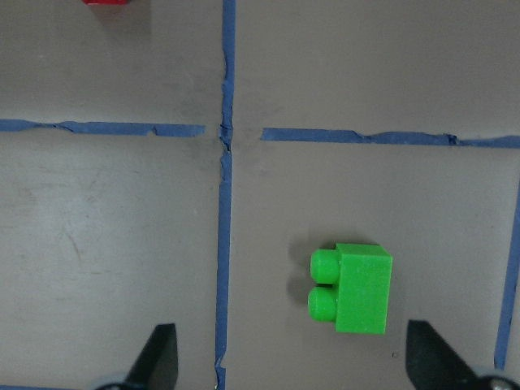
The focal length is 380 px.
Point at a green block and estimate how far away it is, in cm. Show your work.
Pixel: (353, 272)
Edge pixels: (346, 331), (352, 244)
Size in pixels = sqrt((352 - 346)^2 + (331 - 244)^2) = 87 px
Real size ≈ 6.7 cm
Depth = focal length * real size / size in pixels = 380 * 6.7 / 87 = 29.3 cm
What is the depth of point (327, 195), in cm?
30.6
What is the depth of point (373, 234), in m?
0.310
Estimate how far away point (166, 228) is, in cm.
31.7
